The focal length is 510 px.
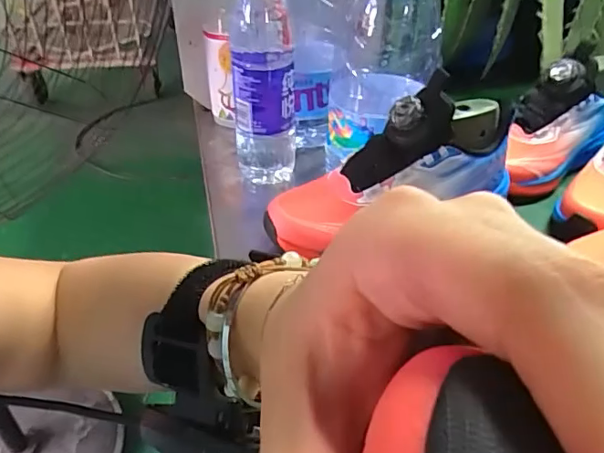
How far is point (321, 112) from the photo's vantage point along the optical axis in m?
0.572

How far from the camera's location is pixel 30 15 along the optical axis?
6.440 feet

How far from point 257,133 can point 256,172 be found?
0.053m

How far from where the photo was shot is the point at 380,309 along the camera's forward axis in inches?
4.13

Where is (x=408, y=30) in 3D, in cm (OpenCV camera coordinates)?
(9.8, -18.1, 47.2)

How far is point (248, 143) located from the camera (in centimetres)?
53.5

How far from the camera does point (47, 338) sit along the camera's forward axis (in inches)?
10.18

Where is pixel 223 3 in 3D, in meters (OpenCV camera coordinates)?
(-0.092, -0.262, 0.591)

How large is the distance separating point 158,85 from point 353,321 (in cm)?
216.7

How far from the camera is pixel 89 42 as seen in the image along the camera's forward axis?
1.999 m

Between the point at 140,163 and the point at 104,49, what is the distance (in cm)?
62.0

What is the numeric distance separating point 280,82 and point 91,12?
177.0cm

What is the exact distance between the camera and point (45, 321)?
0.843 ft

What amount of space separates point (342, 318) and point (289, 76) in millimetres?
420

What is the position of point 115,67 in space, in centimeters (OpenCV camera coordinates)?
(-76.9, -65.5, 205.9)

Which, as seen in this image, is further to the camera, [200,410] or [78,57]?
[78,57]

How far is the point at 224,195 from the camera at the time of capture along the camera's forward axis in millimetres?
566

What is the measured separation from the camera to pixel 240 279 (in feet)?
0.600

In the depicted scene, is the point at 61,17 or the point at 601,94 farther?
the point at 61,17

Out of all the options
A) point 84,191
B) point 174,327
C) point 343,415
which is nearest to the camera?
point 343,415

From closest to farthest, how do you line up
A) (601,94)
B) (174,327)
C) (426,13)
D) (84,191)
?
(174,327), (426,13), (601,94), (84,191)

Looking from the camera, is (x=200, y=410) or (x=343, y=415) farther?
(x=200, y=410)

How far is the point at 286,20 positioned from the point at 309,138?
15.3 centimetres
